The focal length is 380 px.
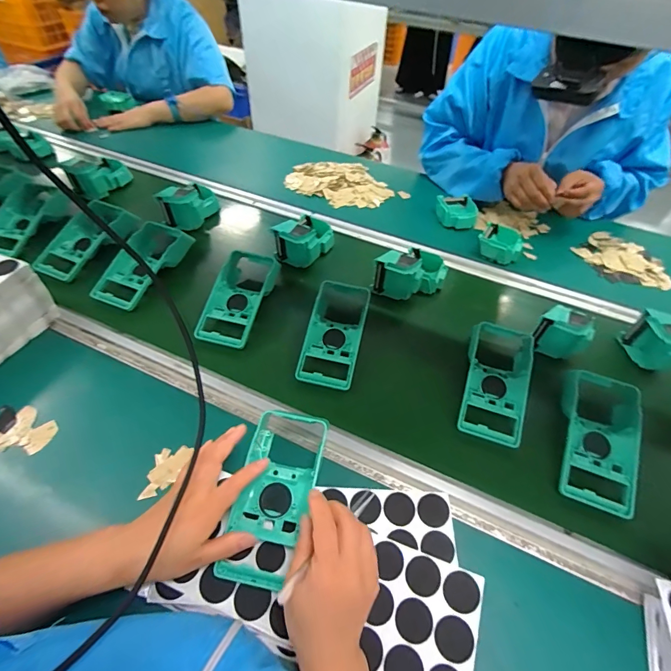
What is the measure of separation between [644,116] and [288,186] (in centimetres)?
74.8

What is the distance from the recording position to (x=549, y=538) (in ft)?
1.413

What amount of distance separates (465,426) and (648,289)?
1.723ft

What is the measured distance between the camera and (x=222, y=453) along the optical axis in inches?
15.61

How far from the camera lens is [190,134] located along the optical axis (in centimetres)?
111.3

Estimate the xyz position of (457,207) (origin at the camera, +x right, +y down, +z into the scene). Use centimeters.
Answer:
(26.9, -28.2, 82.9)

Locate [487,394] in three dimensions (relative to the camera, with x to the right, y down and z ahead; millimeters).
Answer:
(215, 84, 534)

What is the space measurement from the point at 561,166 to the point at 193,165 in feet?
3.113

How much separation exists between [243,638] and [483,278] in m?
0.661

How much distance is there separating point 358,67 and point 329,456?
5.763 feet

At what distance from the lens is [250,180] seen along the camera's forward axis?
42.60 inches

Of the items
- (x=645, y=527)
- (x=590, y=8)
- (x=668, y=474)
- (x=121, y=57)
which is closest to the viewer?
(x=590, y=8)

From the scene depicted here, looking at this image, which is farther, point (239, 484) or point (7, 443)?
point (7, 443)

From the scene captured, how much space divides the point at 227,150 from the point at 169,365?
2.647ft

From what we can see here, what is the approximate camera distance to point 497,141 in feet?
2.793

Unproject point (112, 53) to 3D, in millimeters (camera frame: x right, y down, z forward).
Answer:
(-710, -899, 1197)

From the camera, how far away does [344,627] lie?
1.028 feet

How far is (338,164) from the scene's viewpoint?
96.6cm

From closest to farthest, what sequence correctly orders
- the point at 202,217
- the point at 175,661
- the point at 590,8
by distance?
the point at 590,8 → the point at 175,661 → the point at 202,217

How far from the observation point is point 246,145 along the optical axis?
3.596ft

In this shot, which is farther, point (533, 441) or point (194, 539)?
point (533, 441)

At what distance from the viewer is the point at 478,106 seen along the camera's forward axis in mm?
830

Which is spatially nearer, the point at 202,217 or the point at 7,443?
the point at 7,443
